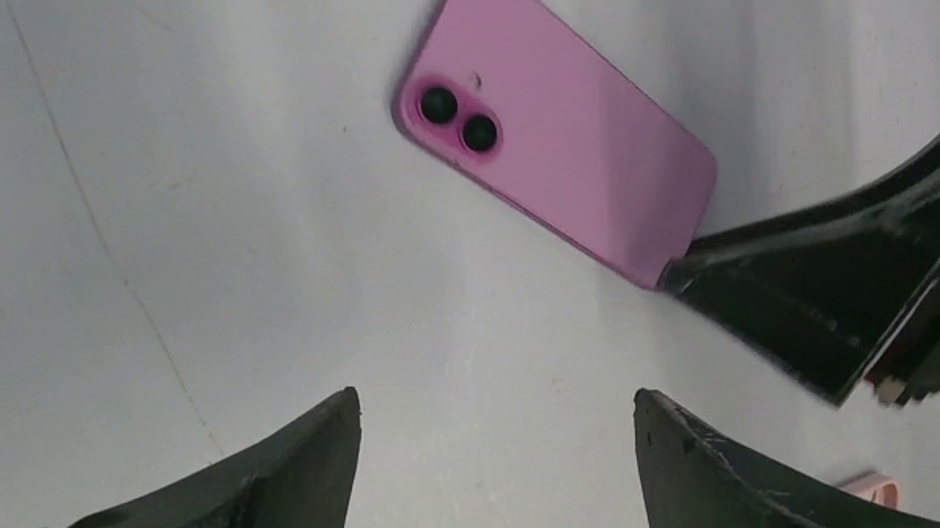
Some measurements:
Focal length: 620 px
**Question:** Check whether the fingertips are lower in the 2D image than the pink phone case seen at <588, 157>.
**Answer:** Yes.

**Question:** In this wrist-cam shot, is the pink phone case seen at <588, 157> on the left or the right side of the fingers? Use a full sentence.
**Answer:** Horizontally, the pink phone case seen at <588, 157> is offset from the gripper to the right.

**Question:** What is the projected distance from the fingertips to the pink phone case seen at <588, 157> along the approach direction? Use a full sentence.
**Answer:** The axial distance from the jaws to the pink phone case seen at <588, 157> is 13.1 cm.

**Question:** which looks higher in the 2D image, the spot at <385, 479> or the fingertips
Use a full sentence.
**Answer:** In the 2D image, the fingertips appear higher than the spot at <385, 479>.

